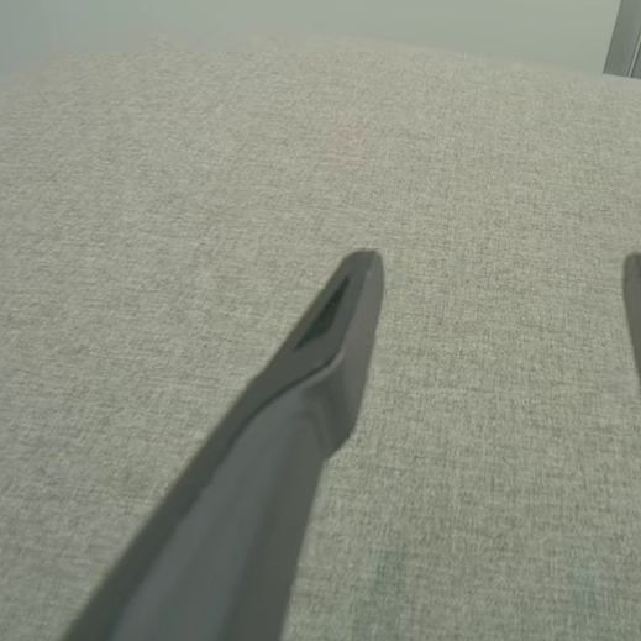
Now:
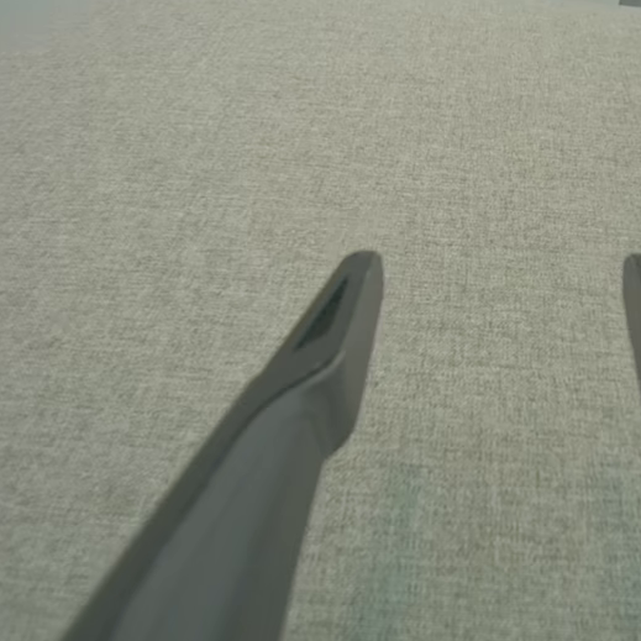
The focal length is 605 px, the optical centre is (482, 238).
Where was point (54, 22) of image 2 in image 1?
[83, 62]
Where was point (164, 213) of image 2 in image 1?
[181, 242]
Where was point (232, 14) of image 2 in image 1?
[247, 64]
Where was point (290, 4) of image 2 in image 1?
[300, 58]
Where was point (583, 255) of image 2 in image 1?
[545, 297]
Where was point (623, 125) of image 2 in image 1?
[589, 185]
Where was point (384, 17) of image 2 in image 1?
[384, 75]
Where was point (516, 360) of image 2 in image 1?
[481, 383]
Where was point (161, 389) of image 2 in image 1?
[174, 394]
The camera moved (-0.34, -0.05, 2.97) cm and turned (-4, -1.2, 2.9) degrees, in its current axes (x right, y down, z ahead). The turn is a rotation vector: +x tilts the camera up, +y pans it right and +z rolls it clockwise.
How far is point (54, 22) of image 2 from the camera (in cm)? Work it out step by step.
Same point in image 1: (83, 62)
Lens distortion: too large to triangulate
Depth ≈ 31.2 cm
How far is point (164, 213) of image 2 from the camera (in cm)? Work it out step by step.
Same point in image 1: (181, 242)
Lens distortion: small
Corrected for the turn = (181, 242) rotated by (4, 1.2, -2.9) degrees = (196, 215)
Shift in x = 196 - 164 = 32 px
Pixels from centre = 196 - 482 = -286 px
Depth = (focal length × move right - pixels from centre × move ahead) / shift = (605 × (-0.34) - (-286) × 2.97) / 32 = (-205.7 - (-849.42)) / 32 = 643.72 / 32 = 20.1 cm
